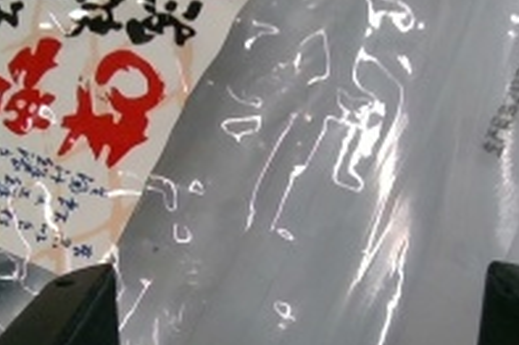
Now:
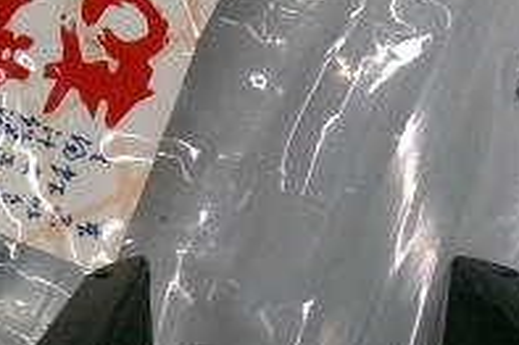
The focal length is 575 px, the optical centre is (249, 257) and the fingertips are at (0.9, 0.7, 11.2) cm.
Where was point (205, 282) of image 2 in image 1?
[181, 302]
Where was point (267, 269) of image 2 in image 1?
[236, 294]
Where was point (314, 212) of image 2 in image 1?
[280, 245]
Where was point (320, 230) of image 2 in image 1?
[284, 262]
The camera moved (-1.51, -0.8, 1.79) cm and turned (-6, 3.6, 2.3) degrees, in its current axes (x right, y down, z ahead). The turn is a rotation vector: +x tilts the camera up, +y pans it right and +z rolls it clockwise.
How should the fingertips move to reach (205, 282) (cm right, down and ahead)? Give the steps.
Match in image 1: (181, 302)
Lens distortion: small
Without the rotation = (181, 302) rotated by (6, -3.6, -2.3) degrees = (145, 245)
Parallax in x = 145 - 205 = -60 px
Pixels from centre = 145 - 249 = -104 px
Depth = (focal length * move right - pixels from centre * move ahead) / parallax = (575 * (-1.51) - (-104) * 1.79) / (-60) = (-868.25 - (-186.16)) / (-60) = -682.09 / (-60) = 11.4 cm
Right of the camera = (x - centre x) * depth / focal length = (205 - 249) * 11.4 / 575 = -0.9 cm
Down from the camera = (y - centre y) * depth / focal length = (282 - 257) * 11.4 / 575 = 0.5 cm
Offset = (right, down, depth) - fingertips = (-0.9, 0.5, 11.4) - (0.9, 0.7, 11.2) = (-1.8, -0.2, 0.2) cm
Between the fingers? yes
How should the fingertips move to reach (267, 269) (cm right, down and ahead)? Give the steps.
Match in image 1: (236, 294)
Lens distortion: small
Without the rotation = (236, 294) rotated by (6, -3.6, -2.3) degrees = (200, 235)
Parallax in x = 200 - 267 = -67 px
Pixels from centre = 200 - 249 = -49 px
Depth = (focal length * move right - pixels from centre * move ahead) / parallax = (575 * (-1.51) - (-49) * 1.79) / (-67) = (-868.25 - (-87.71)) / (-67) = -780.54 / (-67) = 11.6 cm
Right of the camera = (x - centre x) * depth / focal length = (267 - 249) * 11.6 / 575 = 0.4 cm
Down from the camera = (y - centre y) * depth / focal length = (269 - 257) * 11.6 / 575 = 0.2 cm
Offset = (right, down, depth) - fingertips = (0.4, 0.2, 11.6) - (0.9, 0.7, 11.2) = (-0.5, -0.5, 0.4) cm
Between the fingers? yes
